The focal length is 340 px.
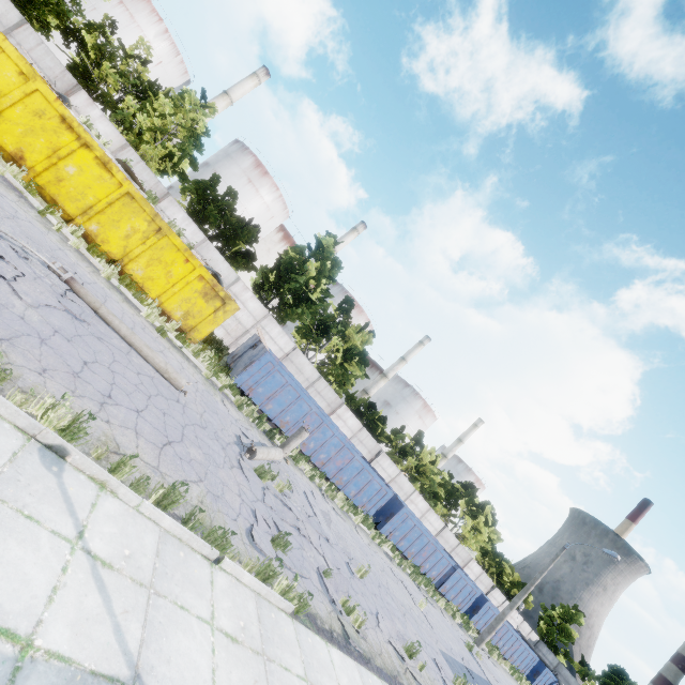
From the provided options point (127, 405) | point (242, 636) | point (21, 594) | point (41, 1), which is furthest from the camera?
point (41, 1)

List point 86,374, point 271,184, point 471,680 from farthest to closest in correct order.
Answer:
point 271,184
point 471,680
point 86,374

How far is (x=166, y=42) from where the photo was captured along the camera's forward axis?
137ft

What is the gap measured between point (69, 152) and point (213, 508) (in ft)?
42.2

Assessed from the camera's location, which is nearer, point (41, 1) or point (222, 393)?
point (222, 393)

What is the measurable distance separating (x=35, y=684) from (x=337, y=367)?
24.4m

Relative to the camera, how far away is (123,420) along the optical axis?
5.98 meters

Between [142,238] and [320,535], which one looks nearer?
[320,535]

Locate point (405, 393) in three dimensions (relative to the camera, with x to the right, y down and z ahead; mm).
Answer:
(12260, 9955, 67062)

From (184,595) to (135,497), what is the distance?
138 cm

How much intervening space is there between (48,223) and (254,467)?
967 centimetres

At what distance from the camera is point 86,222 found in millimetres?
12211

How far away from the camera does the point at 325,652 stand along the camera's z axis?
6.08 meters

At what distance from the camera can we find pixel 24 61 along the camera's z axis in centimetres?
1076

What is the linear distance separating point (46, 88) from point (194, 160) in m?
10.9

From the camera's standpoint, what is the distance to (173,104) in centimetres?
2077

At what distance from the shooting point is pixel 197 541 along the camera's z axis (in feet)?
16.5

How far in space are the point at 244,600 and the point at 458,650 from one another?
1660 cm

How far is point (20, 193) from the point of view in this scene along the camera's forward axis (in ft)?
33.6

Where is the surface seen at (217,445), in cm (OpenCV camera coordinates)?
(-324, 269, 891)

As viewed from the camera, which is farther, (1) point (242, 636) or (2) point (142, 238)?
(2) point (142, 238)

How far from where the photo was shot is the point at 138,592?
3736 mm

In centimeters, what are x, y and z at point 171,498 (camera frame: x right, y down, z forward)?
(-249, 227, 500)
